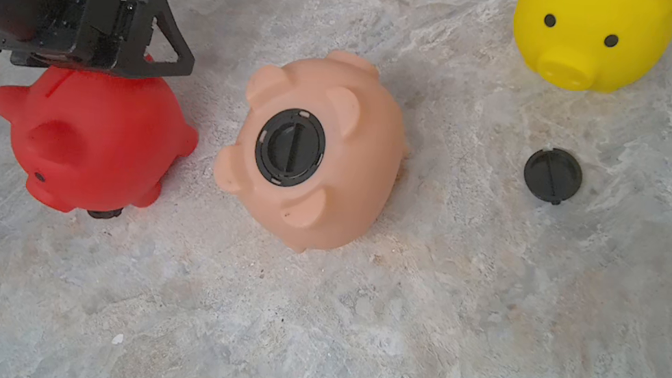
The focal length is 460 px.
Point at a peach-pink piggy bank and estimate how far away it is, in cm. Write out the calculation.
Location: (312, 161)
Edges: (246, 119), (393, 182)
Apparent size = √((393 - 246)² + (182 - 119)²) = 160 px
Actual size ≈ 9.7 cm
Depth = focal length × actual size / apparent size = 460 × 9.7 / 160 = 27.9 cm
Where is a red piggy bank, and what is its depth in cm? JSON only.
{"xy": [97, 135], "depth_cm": 31.2}
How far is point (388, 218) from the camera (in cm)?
33.8
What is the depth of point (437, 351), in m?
0.296
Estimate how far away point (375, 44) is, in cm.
40.6
